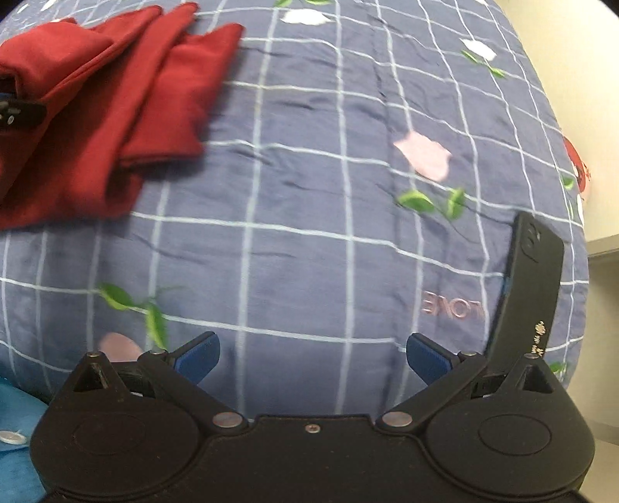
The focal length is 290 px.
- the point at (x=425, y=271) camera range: 7.4 inches
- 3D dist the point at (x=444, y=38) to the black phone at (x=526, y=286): 12.2 inches
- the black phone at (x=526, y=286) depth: 7.4 inches
